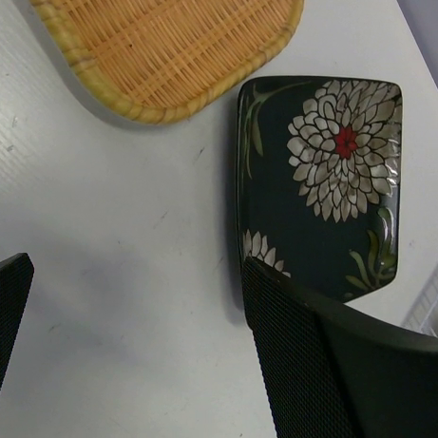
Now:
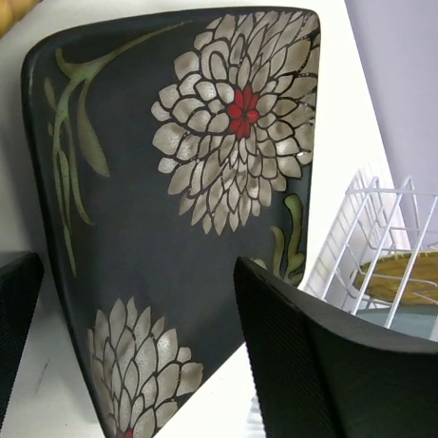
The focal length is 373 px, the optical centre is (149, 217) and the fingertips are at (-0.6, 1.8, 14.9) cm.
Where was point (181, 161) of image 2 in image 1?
[303, 162]
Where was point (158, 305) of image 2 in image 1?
[280, 250]
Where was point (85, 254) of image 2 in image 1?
[247, 193]
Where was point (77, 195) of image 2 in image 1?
[247, 160]
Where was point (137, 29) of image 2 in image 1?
[286, 81]
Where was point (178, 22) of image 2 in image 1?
[307, 80]
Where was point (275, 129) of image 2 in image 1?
[369, 157]
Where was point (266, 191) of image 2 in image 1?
[362, 201]
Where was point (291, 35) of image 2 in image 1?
[379, 97]
